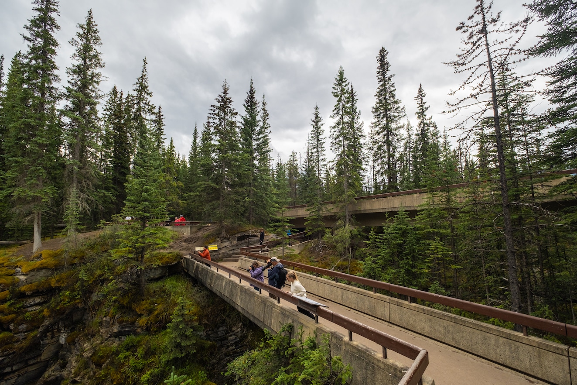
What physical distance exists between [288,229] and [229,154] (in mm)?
8796

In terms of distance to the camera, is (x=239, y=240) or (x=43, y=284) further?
(x=239, y=240)

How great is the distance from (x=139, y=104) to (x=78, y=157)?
39.5 feet

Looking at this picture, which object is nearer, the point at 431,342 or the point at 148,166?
the point at 431,342

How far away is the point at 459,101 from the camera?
9109mm

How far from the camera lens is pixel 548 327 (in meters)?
4.26

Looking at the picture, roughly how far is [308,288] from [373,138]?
22.6 metres

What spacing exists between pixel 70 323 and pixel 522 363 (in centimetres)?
2227

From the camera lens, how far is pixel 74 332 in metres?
14.8

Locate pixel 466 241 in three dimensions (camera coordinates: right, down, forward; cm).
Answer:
(719, 196, 934)

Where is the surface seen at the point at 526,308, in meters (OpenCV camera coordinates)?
(10.90, 5.32, 10.59)

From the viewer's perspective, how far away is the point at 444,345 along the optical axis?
569cm

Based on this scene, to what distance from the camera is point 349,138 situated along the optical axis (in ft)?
65.0

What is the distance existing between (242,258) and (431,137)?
28.7m

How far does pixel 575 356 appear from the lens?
403 cm

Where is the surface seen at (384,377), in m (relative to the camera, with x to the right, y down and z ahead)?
(1.55, 2.99, 3.74)

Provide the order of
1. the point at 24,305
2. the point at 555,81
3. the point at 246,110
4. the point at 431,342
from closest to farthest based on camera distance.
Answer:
the point at 431,342
the point at 555,81
the point at 24,305
the point at 246,110

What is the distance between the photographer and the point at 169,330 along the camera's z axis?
10.7 metres

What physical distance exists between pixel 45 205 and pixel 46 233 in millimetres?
7113

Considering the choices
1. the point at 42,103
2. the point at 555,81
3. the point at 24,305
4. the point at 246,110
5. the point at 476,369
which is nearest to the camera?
the point at 476,369

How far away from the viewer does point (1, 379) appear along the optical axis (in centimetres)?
1270

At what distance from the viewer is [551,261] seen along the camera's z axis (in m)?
10.7

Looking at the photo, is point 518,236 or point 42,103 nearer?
point 518,236
